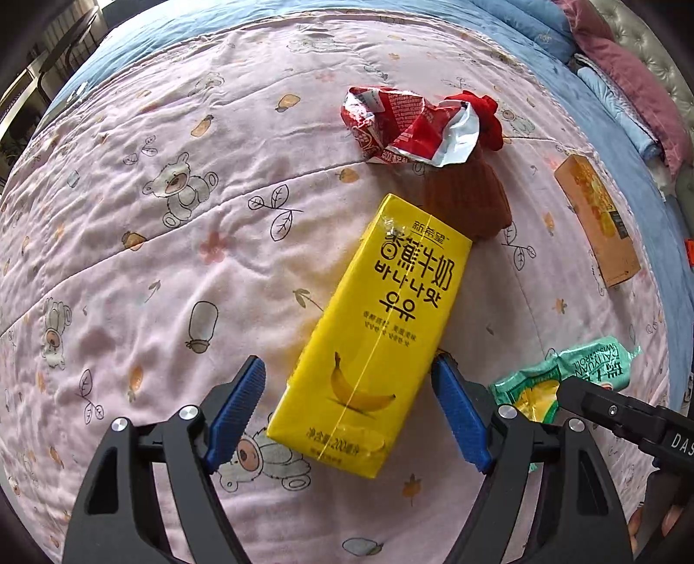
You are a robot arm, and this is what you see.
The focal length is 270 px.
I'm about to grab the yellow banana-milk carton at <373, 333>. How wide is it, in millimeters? 48 mm
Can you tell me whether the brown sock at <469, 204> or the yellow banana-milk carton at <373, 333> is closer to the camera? the yellow banana-milk carton
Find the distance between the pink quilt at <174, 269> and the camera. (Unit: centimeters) 13.3 cm
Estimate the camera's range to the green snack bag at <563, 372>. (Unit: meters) 0.121 m
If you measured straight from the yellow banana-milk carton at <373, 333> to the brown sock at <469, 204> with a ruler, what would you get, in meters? 0.092 m
